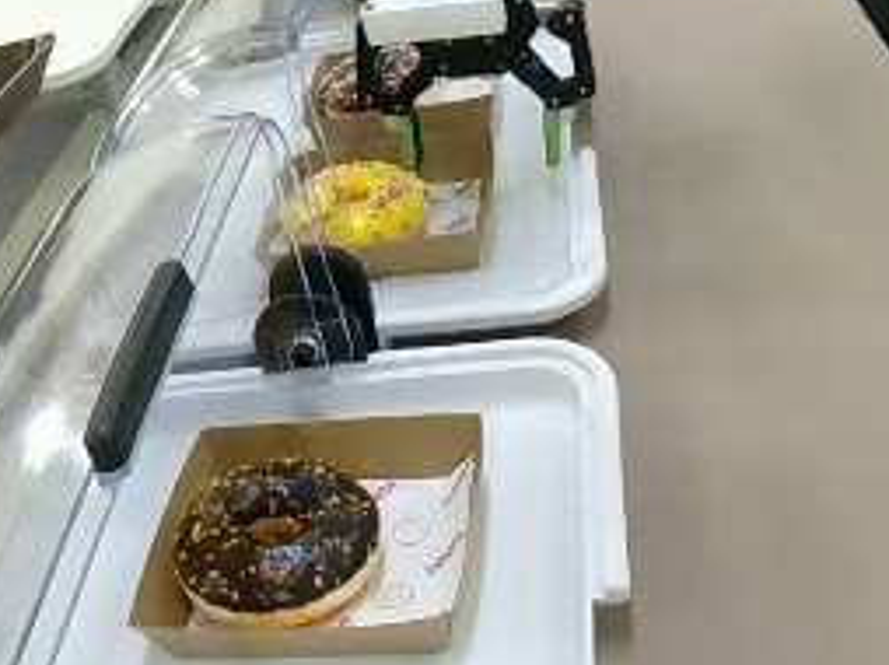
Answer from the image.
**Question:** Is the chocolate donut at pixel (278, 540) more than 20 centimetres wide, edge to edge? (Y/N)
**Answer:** N

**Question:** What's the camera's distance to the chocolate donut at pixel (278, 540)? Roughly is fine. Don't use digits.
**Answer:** fifty-five centimetres

